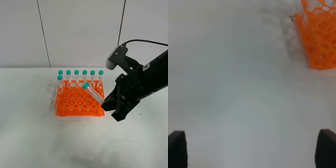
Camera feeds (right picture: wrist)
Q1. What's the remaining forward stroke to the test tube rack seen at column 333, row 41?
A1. 26.3 centimetres or so.

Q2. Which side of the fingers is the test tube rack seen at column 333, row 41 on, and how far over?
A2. Approximately 17.1 centimetres to the right.

